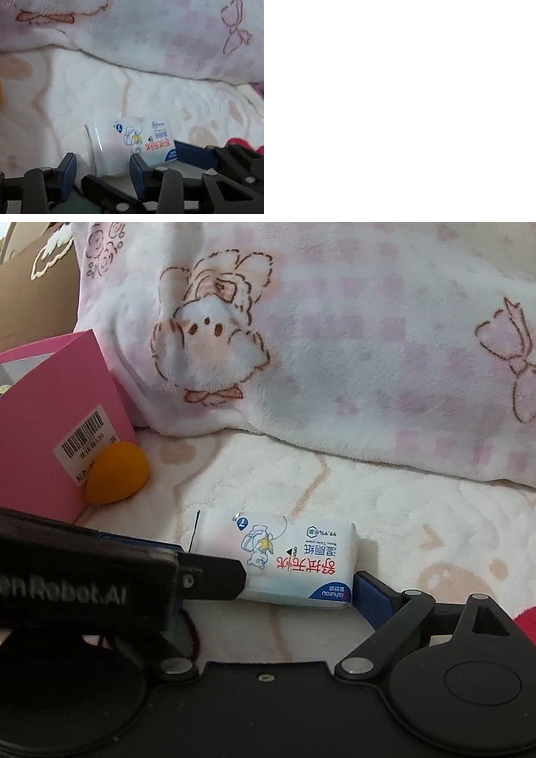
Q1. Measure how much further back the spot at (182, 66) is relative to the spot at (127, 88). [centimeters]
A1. 4.0 centimeters

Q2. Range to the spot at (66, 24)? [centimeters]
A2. 18.2 centimeters

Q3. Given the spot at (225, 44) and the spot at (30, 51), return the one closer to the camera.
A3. The spot at (30, 51)

